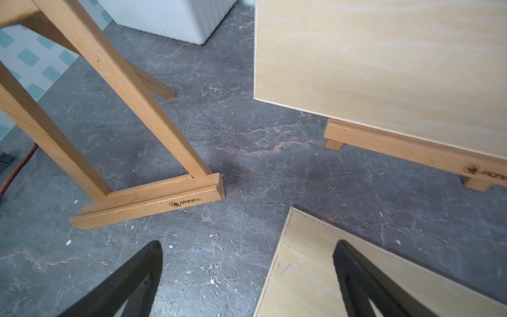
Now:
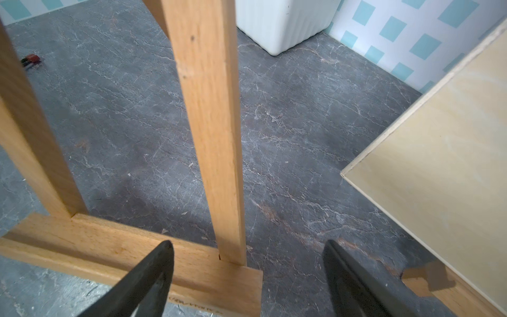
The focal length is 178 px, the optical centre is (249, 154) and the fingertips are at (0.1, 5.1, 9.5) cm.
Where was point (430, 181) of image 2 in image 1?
[289, 71]
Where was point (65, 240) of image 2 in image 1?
[107, 206]
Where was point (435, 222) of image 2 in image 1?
[306, 94]
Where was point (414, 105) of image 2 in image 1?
[255, 32]
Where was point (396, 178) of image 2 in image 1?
[276, 80]
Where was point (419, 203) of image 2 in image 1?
[293, 88]
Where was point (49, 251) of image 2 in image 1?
[99, 210]
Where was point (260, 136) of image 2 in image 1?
[209, 106]
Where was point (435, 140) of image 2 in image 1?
[274, 46]
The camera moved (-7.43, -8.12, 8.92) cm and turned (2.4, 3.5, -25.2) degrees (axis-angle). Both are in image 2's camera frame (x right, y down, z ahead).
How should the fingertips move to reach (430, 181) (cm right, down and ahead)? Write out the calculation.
In image 1: (289, 71)
Lens distortion: small
Without the rotation = (289, 71) rotated by (-2.4, -3.5, 25.2) degrees = (306, 103)
Shift in x = 306 − 430 = -124 px
Pixels from centre = 306 − 249 = 57 px
Depth = (focal length × move right − pixels from centre × move ahead) / shift = (178 × (-7.43) − 57 × 8.92) / (-124) = (-1322.54 − 508.44) / (-124) = -1830.98 / (-124) = 14.8 cm
Right of the camera ≈ 15.2 cm
Down from the camera ≈ 2.1 cm
From the fingertips = (right, down, depth) − fingertips = (15.2, 2.1, 14.8) − (0.1, 5.1, 9.5) = (15.1, -3.0, 5.3) cm
Between the fingers? no
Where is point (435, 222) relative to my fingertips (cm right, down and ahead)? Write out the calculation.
In image 1: (306, 94)
Lens distortion: small
Without the rotation = (306, 94) rotated by (-2.4, -3.5, 25.2) degrees = (312, 130)
Shift in x = 312 − 435 = -123 px
Pixels from centre = 312 − 249 = 63 px
Depth = (focal length × move right − pixels from centre × move ahead) / shift = (178 × (-7.43) − 63 × 8.92) / (-123) = (-1322.54 − 561.96) / (-123) = -1884.5 / (-123) = 15.3 cm
Right of the camera ≈ 16.1 cm
Down from the camera ≈ 5.5 cm
From the fingertips = (right, down, depth) − fingertips = (16.1, 5.5, 15.3) − (0.1, 5.1, 9.5) = (16.0, 0.4, 5.8) cm
Between the fingers? no
